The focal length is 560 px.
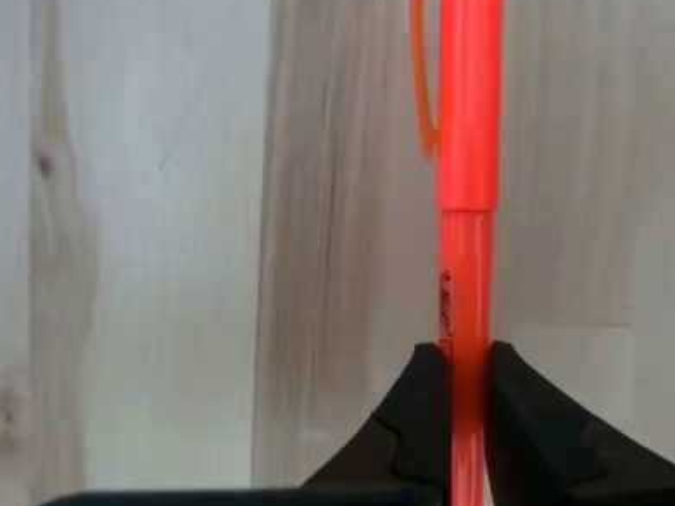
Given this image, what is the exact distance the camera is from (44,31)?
0.387ft

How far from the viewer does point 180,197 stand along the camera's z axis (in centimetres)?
12.1

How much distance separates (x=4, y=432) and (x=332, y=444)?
0.223ft

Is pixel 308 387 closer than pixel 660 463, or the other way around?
pixel 660 463

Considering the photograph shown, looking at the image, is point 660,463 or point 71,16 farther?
point 71,16

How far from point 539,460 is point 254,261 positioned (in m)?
0.077

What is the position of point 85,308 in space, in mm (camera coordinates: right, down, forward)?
(-52, 12, 122)

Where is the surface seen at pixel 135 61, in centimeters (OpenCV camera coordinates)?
(-4.0, -3.9, 11.9)

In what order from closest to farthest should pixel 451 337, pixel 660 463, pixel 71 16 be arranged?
pixel 660 463, pixel 451 337, pixel 71 16

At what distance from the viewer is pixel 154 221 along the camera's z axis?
0.121 m

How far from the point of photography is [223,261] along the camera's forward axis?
4.82 inches

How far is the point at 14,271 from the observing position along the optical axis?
121 mm

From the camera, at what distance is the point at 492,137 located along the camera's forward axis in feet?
0.306

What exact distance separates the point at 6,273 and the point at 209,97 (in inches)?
2.14

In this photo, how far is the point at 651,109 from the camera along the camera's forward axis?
0.408 ft

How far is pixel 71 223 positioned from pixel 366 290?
0.062 m

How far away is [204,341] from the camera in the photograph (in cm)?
12.4

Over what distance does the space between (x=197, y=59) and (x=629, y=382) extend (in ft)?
0.403

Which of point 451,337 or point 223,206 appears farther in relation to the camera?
point 223,206

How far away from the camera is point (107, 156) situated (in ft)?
0.394

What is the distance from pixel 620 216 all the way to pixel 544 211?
19 millimetres

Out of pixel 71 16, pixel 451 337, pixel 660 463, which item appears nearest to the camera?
pixel 660 463

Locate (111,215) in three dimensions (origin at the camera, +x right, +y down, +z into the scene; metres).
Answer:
(-0.046, -0.008, 0.121)
